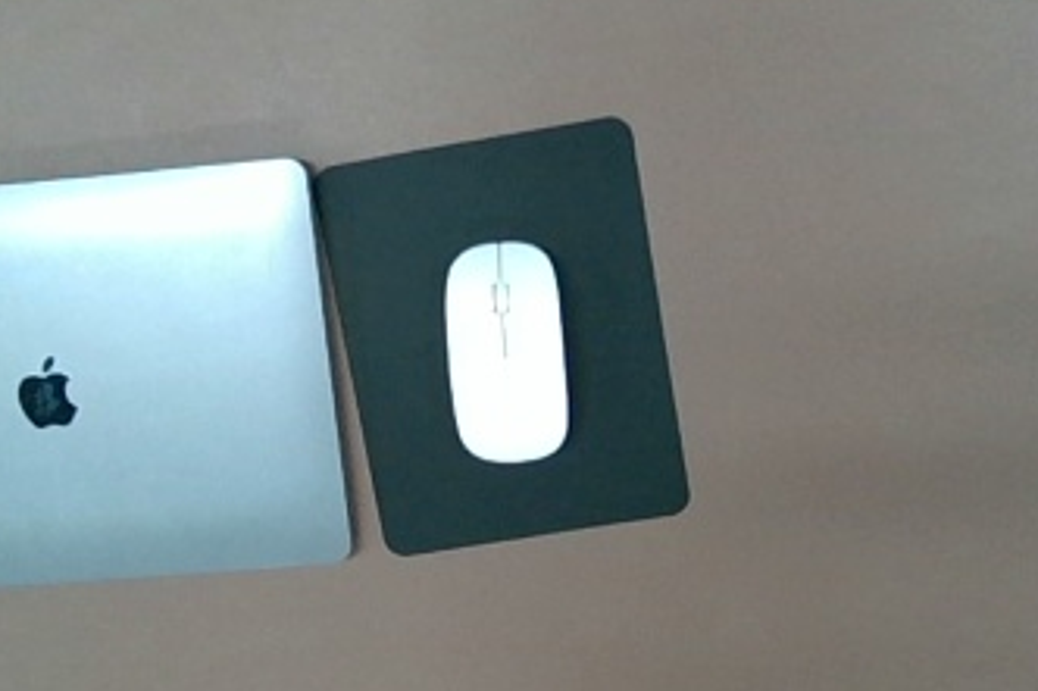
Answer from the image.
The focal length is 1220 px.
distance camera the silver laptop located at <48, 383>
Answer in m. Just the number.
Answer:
0.632
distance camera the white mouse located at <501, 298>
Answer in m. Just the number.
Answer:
0.608
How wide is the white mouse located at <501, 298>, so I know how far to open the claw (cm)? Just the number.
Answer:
5.8
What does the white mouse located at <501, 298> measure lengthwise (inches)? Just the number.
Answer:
4.4
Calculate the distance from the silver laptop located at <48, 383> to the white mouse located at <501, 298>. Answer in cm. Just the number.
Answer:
24.4
